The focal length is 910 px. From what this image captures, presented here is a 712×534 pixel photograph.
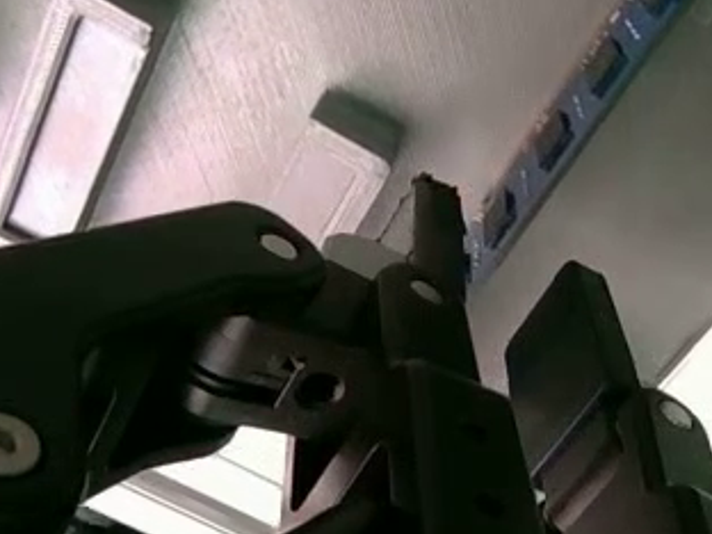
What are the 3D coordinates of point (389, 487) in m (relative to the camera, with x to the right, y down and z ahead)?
(0.003, 0.023, 0.091)

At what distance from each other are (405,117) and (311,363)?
78 millimetres

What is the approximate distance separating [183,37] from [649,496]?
0.391 feet

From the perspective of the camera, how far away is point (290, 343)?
0.11m

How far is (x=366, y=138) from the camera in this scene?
0.558 feet

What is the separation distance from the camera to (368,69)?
0.17 metres

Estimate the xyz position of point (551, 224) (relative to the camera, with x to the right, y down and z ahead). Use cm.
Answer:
(4.0, -0.9, 18.2)

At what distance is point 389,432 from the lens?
0.10 m

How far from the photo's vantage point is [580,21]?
0.16 meters

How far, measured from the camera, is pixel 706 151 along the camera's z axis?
17.1 cm

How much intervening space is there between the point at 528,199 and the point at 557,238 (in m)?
0.03

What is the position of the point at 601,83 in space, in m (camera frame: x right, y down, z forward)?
(0.039, -0.029, 0.144)

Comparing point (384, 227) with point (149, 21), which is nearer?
point (149, 21)

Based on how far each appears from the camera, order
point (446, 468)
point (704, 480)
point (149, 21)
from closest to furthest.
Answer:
point (446, 468) → point (704, 480) → point (149, 21)

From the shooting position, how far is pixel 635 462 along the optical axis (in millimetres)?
112

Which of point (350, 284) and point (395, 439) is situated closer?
point (395, 439)

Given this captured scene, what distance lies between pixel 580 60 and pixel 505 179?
2.6 cm

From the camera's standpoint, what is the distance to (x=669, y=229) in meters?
0.18

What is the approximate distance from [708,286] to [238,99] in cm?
10.3

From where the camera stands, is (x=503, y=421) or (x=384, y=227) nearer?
(x=503, y=421)

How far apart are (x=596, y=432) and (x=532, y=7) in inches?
3.11

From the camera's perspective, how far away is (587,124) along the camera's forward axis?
0.14 m

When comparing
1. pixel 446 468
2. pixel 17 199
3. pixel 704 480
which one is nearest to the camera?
pixel 446 468
